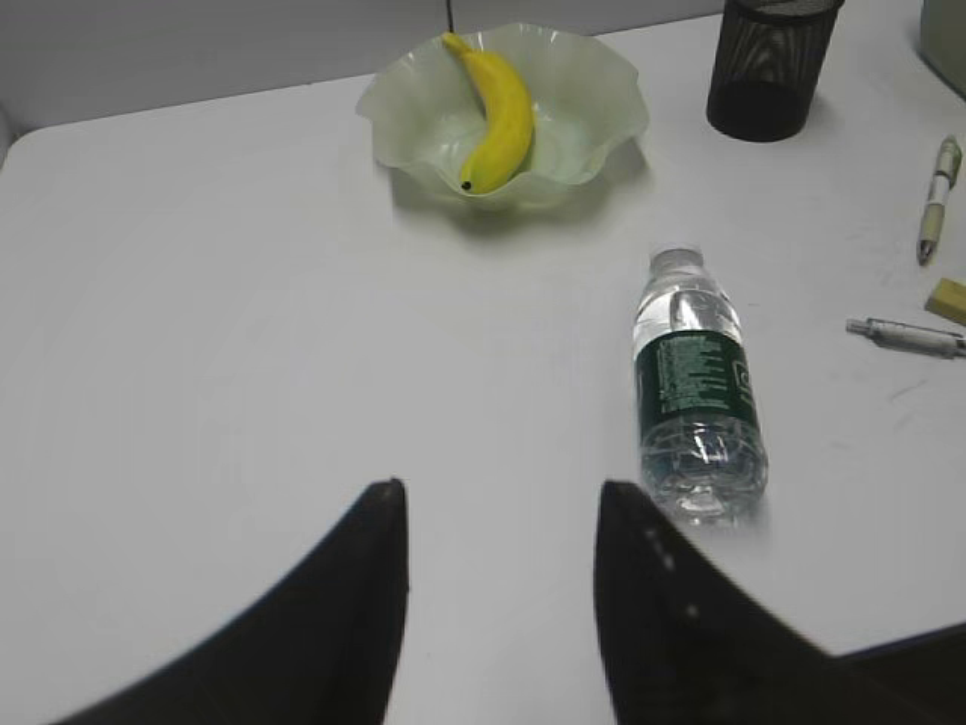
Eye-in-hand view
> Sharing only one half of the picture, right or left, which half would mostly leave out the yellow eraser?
left
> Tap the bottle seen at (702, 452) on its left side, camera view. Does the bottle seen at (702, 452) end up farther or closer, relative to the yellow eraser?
closer
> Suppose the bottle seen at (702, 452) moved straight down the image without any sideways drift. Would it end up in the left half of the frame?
no
